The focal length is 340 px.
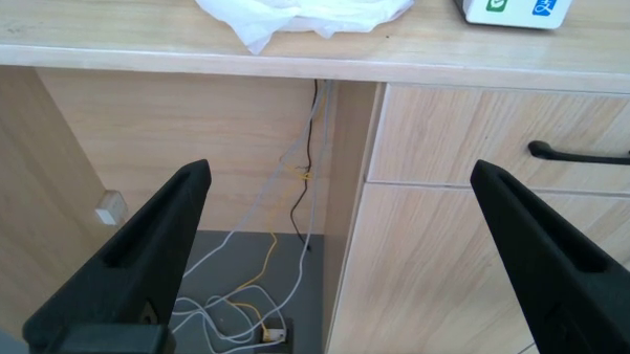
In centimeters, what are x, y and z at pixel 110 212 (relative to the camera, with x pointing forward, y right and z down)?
(115.6, -66.0, 11.4)

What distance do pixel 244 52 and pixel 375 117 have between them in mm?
143

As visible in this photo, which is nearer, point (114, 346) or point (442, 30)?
point (114, 346)

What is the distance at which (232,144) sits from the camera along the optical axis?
3.400 ft

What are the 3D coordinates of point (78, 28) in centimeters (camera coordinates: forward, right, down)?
(35.1, -22.9, -14.4)

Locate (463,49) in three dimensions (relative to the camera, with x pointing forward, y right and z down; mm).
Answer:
(346, 144, -123)

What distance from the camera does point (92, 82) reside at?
915 millimetres

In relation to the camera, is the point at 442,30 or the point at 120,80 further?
the point at 120,80

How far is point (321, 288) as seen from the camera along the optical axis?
1.187 m

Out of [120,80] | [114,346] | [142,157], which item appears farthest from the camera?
[142,157]

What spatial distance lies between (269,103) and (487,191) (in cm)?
84.7

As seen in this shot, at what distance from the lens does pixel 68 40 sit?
333 mm

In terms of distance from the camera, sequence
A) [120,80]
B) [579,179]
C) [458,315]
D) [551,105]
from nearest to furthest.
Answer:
[551,105], [579,179], [458,315], [120,80]

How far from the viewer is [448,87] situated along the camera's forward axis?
33.6 cm

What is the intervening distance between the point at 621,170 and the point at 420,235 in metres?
0.239

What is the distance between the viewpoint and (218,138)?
102.6cm

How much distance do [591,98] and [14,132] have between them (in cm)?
109.6

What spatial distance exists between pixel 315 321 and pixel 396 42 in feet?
3.190

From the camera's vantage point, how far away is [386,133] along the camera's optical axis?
37.6 cm

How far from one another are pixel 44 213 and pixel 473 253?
1034 mm

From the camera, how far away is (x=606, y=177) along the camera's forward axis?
0.413 m

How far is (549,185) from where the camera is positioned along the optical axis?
425 mm

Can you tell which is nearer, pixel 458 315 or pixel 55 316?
pixel 55 316
